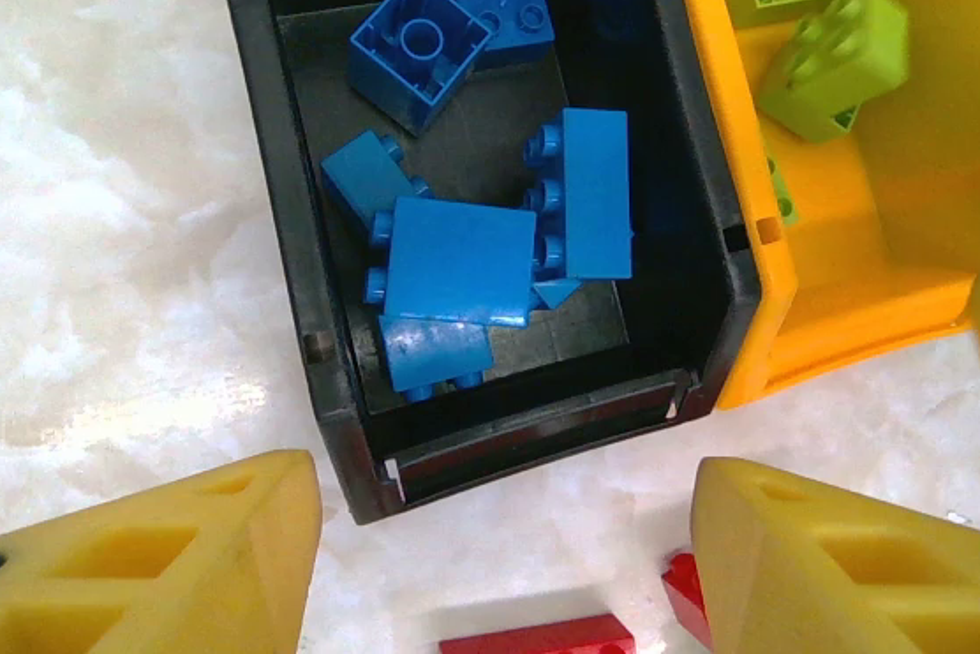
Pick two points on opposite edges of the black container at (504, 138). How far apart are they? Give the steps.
True span ≈ 11.8 cm
Endpoints: (270, 190), (706, 95)
Span in pixels = √((706 - 270)² + (190 - 95)²) = 446 px
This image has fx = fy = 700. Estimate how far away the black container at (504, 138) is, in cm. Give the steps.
Distance = focal length × true span / span in pixels = 700 × 11.8 / 446 = 18.5 cm
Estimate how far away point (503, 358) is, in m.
0.247
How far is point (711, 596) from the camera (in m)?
0.087
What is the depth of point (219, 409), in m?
0.227
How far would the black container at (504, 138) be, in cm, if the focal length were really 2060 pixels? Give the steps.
Distance = focal length × true span / span in pixels = 2060 × 11.8 / 446 = 54.5 cm
